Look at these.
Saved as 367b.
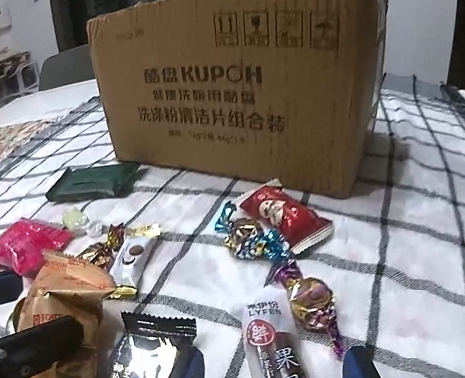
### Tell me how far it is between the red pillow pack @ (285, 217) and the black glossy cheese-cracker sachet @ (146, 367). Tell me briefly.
Approximately 118 mm.

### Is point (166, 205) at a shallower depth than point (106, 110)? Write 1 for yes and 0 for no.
1

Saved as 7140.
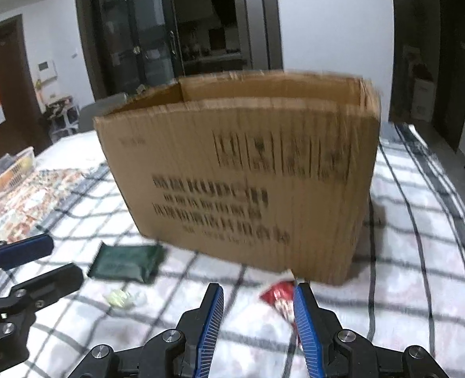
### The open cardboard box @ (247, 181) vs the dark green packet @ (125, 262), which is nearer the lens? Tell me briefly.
Closer: the open cardboard box

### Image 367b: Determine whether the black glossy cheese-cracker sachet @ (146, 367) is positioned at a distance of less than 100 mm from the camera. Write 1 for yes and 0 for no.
0

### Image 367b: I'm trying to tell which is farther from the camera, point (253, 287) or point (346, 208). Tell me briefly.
Point (346, 208) is the more distant one.

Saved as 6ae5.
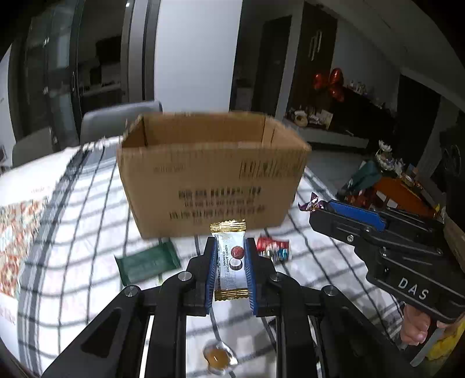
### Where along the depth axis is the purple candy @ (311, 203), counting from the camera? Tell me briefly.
Around 132 mm.

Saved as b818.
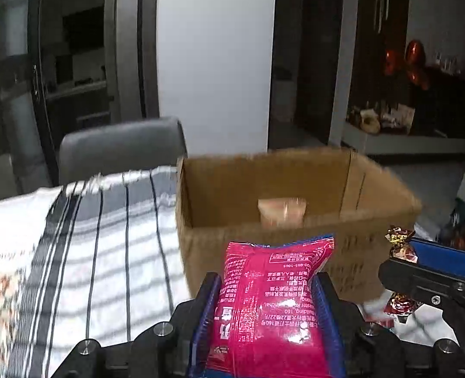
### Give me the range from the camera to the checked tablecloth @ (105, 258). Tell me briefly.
It's about 379 mm away.

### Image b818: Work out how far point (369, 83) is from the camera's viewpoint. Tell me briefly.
Roughly 2224 mm from the viewpoint.

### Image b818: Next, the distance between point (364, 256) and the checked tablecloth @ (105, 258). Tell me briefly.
The distance is about 367 mm.

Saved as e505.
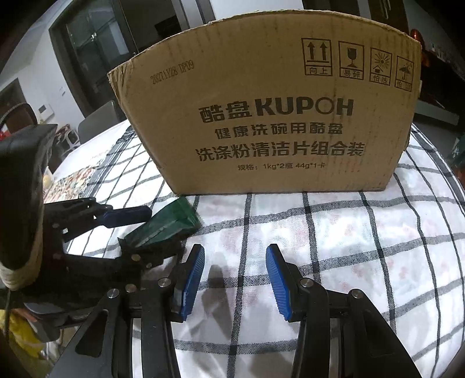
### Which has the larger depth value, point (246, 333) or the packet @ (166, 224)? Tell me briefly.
The packet @ (166, 224) lies farther out.

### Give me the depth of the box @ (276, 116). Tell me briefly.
106 mm from the camera.

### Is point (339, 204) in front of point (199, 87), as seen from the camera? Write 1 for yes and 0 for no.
0

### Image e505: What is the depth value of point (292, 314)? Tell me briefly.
Somewhere near 64 mm.

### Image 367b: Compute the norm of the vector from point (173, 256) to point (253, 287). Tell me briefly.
~59 mm

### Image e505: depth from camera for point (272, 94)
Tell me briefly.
93 mm, roughly.

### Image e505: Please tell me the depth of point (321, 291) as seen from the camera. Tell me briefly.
Close to 69 mm.

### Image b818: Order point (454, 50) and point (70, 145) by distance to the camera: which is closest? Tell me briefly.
Point (70, 145) is closest.

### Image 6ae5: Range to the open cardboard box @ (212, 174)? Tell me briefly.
Maybe 196 mm.

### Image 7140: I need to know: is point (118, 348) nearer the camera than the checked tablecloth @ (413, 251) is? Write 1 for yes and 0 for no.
1

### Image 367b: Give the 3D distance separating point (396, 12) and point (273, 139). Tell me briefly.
Roughly 1264 mm.

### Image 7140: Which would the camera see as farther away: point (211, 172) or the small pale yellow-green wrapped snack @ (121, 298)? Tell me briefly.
Farther: the small pale yellow-green wrapped snack @ (121, 298)

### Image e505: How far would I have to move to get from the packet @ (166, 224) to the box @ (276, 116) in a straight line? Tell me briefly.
Around 134 mm.

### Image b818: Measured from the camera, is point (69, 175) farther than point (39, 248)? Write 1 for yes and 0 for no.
1

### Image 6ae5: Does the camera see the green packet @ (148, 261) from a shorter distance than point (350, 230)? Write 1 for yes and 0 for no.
0

